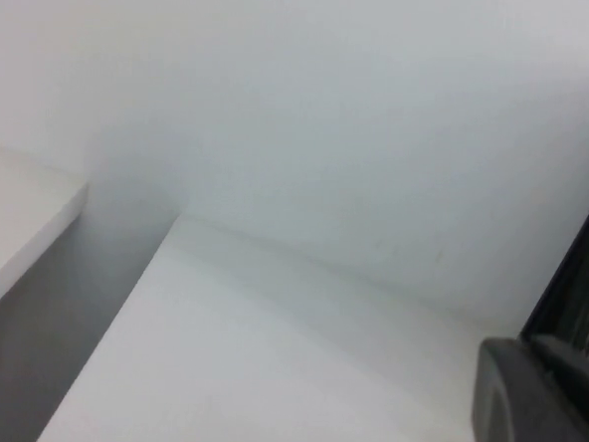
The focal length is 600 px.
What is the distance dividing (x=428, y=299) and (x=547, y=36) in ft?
0.912

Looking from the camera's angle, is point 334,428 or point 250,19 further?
point 250,19

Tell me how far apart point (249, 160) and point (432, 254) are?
21.4 centimetres

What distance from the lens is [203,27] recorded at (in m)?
0.544

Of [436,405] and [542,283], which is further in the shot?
[542,283]

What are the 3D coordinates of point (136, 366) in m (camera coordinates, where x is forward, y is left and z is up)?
(0.395, 0.104, -0.096)

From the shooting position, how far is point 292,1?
1.729ft

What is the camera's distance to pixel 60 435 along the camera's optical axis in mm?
327

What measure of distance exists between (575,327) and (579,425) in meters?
0.542

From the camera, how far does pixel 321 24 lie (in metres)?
0.534

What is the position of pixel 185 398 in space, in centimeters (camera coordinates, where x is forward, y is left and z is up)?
(38.4, 7.0, -11.4)

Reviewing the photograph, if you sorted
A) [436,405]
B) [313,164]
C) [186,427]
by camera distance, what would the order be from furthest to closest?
[313,164]
[436,405]
[186,427]

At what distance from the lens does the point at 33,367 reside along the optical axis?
0.734 m

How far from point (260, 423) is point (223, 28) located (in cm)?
34.4

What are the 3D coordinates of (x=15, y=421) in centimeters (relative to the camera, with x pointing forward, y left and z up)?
(77.1, 35.8, -25.8)

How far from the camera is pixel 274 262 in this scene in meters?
0.587

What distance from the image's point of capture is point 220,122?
0.585m

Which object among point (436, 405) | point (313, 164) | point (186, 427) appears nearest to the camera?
point (186, 427)

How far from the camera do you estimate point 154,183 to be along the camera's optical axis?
61.8 centimetres

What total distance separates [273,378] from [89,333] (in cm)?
35.6

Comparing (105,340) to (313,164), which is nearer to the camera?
(105,340)

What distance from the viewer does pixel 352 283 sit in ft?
1.990

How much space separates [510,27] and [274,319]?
320 millimetres
